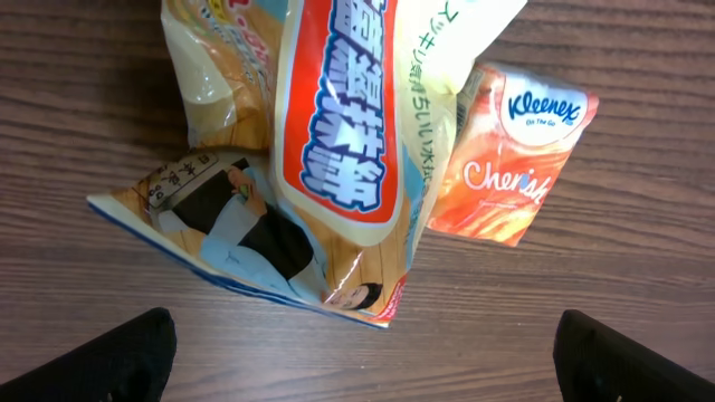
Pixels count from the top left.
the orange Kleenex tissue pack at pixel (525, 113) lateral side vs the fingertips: right
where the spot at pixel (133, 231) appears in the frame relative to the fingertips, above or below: above
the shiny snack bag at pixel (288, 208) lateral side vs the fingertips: left
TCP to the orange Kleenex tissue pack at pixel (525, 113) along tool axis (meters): 0.070
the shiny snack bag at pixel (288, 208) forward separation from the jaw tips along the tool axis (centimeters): 4.0
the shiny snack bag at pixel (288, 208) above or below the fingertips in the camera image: above
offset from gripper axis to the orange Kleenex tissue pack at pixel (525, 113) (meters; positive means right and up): [0.065, 0.042]
